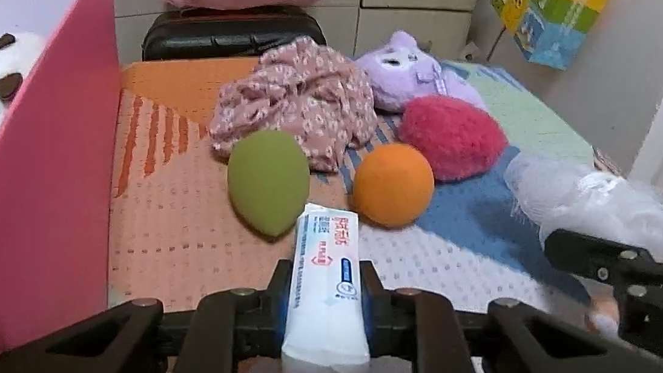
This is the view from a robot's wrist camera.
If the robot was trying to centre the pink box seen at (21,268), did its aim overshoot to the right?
Yes
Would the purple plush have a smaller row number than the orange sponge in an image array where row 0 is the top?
Yes
